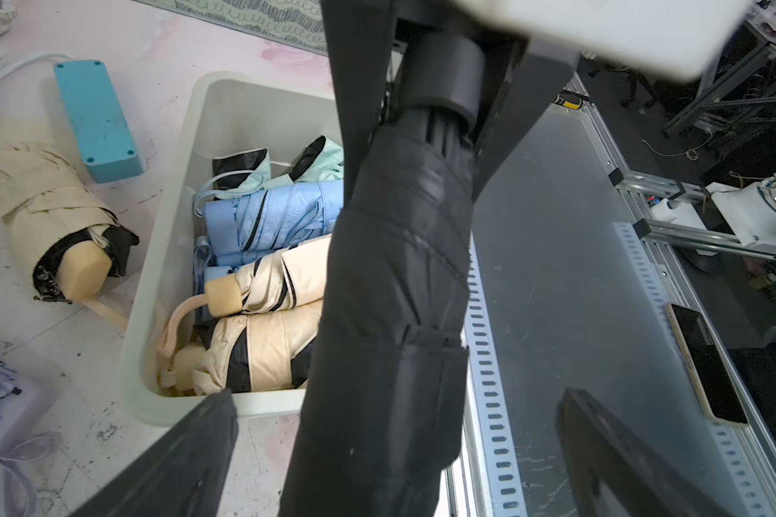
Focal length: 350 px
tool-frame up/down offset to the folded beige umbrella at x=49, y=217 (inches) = down by 1.9
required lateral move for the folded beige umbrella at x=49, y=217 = left
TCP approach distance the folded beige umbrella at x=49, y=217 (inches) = 8.1
